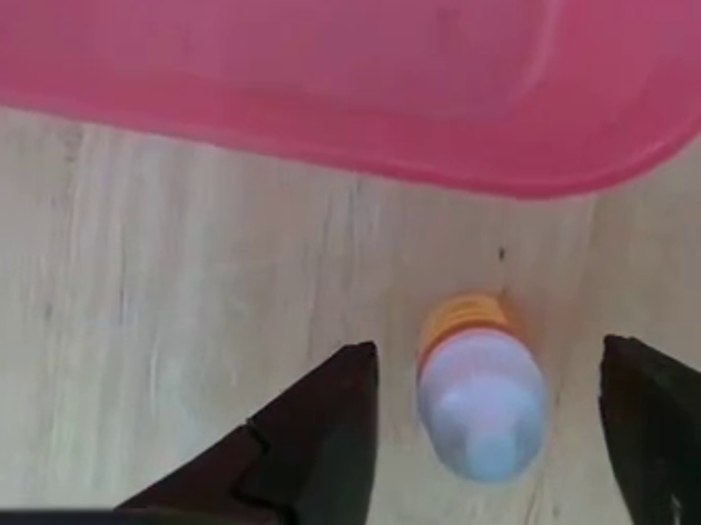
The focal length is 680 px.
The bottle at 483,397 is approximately 0.7 inches in width.
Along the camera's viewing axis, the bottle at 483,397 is 3.5 inches out.
